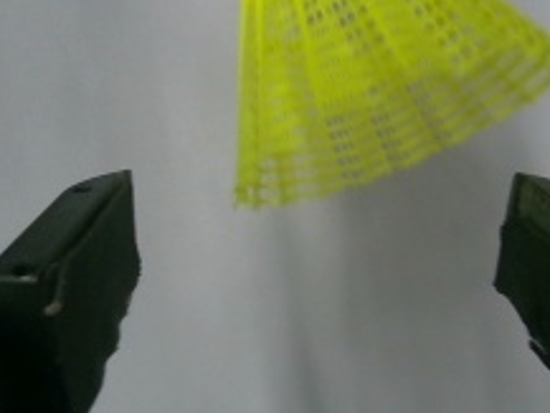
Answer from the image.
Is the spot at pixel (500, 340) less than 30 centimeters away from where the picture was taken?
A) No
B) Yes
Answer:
B
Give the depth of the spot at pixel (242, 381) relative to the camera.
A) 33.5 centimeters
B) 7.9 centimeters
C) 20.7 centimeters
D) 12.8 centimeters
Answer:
C
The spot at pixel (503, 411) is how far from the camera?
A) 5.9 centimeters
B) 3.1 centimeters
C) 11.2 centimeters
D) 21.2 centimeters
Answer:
D
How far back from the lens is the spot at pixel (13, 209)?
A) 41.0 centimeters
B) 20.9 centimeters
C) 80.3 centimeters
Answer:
B
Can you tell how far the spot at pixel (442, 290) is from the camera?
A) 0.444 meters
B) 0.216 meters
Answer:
B
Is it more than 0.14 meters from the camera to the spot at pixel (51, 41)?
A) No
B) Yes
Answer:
B
